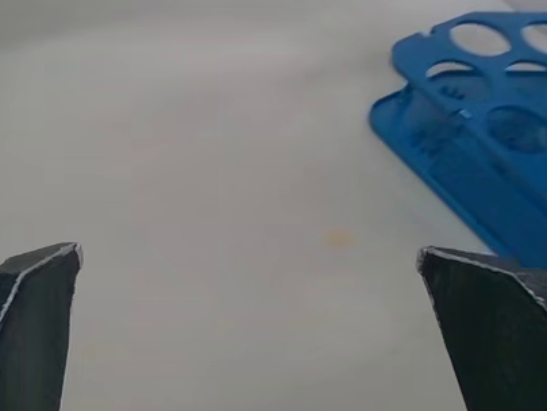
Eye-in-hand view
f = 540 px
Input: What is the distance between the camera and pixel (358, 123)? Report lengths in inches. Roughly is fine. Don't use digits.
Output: Twelve inches.
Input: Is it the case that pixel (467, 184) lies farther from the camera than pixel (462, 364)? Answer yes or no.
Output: Yes.
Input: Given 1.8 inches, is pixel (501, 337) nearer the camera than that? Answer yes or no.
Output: No.
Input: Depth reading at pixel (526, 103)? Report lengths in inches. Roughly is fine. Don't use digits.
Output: Ten inches.
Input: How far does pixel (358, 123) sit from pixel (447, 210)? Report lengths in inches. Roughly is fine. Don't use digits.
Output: Three inches.
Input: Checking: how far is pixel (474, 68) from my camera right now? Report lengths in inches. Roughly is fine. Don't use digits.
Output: Ten inches.
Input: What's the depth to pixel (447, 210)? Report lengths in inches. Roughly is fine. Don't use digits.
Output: Eleven inches.
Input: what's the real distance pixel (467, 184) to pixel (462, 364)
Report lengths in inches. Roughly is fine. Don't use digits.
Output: Seven inches.
